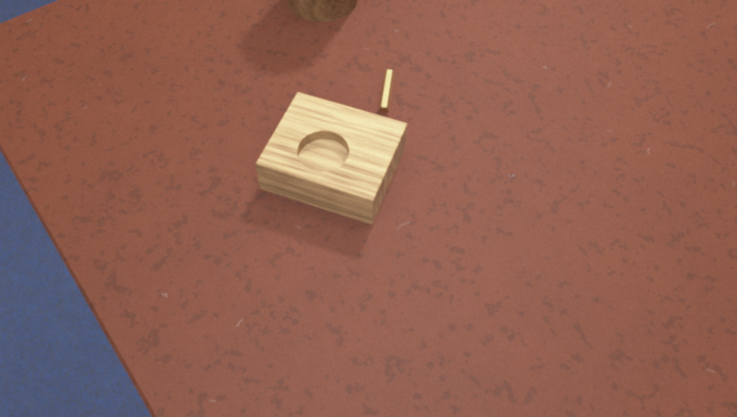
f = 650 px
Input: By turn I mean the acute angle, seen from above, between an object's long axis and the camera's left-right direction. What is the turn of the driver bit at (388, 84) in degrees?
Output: 83
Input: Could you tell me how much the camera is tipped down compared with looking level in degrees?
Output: 56
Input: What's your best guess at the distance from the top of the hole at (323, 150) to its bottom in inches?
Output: 0.3
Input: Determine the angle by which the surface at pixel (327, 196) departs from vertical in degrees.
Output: 0
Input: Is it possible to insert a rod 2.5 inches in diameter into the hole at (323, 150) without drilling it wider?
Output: No.
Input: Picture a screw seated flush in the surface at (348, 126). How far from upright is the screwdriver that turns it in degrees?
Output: 0
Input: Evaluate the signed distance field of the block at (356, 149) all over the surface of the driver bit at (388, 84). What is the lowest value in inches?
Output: 0.9
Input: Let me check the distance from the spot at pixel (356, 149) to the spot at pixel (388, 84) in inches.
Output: 3.0
